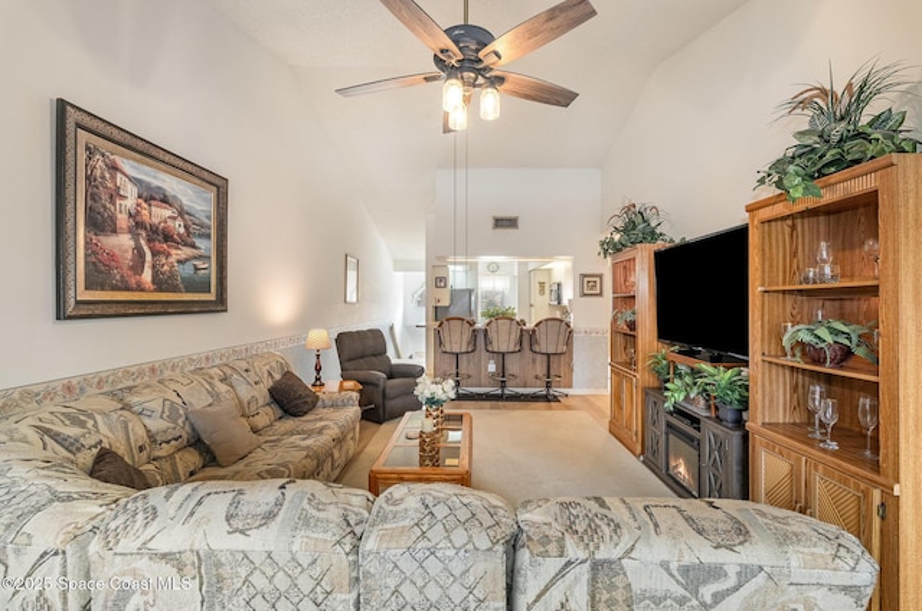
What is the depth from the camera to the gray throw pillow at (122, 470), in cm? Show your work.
Edges: (91, 465), (151, 485)
Physical size parallel to the image plane ~ 25.0 cm
Size in pixels = sqrt((151 - 91)**2 + (485 - 465)**2) = 63 px
Focal length ~ 420 px
Depth = focal length * physical size / size in pixels = 420 * 25.0 / 63 = 166.7 cm
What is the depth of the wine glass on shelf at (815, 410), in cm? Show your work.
Edges: (817, 382), (813, 438)
Physical size parallel to the image plane ~ 25.7 cm
Size in pixels = sqrt((817 - 813)**2 + (438 - 382)**2) = 56 px
Depth = focal length * physical size / size in pixels = 420 * 25.7 / 56 = 192.8 cm
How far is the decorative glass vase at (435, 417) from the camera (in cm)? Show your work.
Edges: (437, 405), (437, 431)
Physical size parallel to the image plane ~ 17.6 cm
Size in pixels = 431 - 405 = 26 px
Depth = focal length * physical size / size in pixels = 420 * 17.6 / 26 = 284.3 cm
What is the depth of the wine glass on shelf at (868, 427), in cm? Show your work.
Edges: (868, 395), (868, 457)
Physical size parallel to the image plane ~ 25.5 cm
Size in pixels = 457 - 395 = 62 px
Depth = focal length * physical size / size in pixels = 420 * 25.5 / 62 = 172.7 cm
